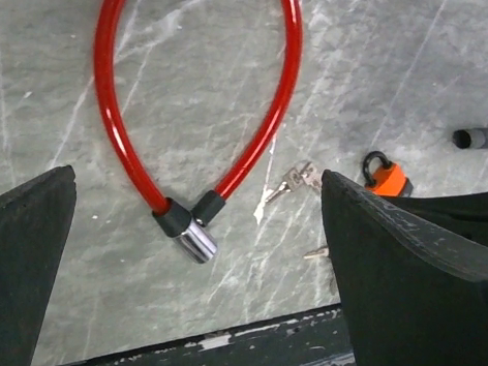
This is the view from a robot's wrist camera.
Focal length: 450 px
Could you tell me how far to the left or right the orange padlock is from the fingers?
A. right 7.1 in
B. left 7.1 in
A.
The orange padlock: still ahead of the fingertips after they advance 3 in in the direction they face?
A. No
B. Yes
B.
